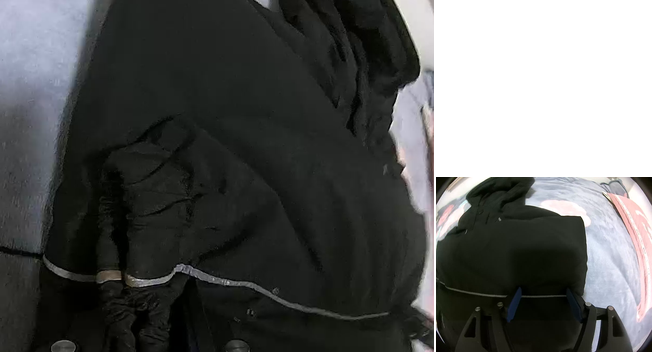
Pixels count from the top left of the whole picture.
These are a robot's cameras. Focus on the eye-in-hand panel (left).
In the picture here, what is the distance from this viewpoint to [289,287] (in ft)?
0.51

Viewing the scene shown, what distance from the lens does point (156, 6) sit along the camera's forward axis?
12.3 centimetres

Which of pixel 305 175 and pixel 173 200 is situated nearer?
pixel 173 200

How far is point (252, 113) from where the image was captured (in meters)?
0.15

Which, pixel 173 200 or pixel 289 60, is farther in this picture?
pixel 289 60

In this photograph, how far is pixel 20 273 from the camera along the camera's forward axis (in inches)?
3.91

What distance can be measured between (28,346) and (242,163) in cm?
11.5

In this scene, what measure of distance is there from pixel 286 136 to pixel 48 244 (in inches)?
4.76

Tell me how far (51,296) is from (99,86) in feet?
0.26

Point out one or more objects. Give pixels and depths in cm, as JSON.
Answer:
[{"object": "black hooded jacket", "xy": [236, 117], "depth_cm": 14.7}]

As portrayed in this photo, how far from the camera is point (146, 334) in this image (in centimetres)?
8.5

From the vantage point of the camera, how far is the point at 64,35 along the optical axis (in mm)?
124

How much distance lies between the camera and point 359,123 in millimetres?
275

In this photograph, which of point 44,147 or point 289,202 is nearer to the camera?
point 44,147

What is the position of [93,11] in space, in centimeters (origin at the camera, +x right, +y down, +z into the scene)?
(-5.8, -8.5, 13.8)

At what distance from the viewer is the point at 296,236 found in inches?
6.19

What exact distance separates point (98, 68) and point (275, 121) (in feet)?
0.30

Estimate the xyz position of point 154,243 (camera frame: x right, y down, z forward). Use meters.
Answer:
(-0.019, 0.021, 0.097)
